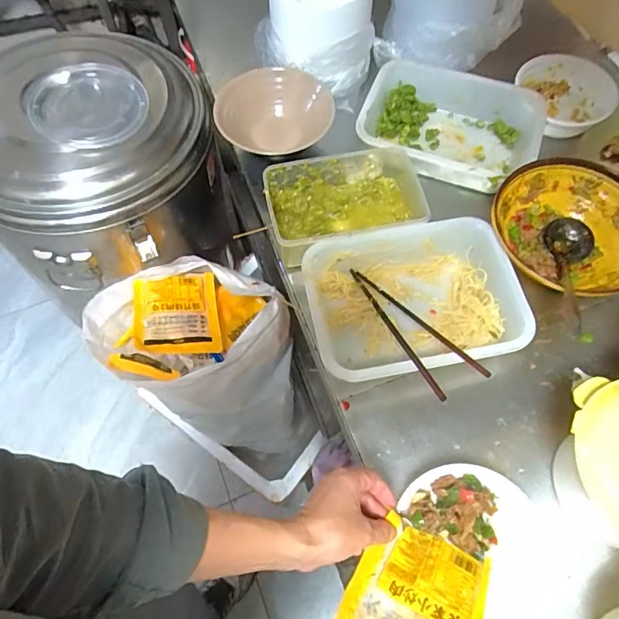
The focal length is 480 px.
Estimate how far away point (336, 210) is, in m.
0.696
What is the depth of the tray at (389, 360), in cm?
66.3
